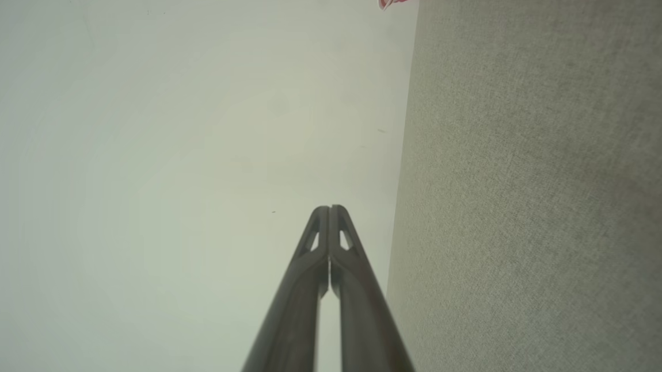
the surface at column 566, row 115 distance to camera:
14.2cm.
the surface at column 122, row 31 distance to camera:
42.8cm.
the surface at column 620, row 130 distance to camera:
11.4cm.
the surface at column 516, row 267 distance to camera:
17.8cm.
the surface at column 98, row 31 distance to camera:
42.4cm.
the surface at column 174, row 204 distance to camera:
52.4cm.
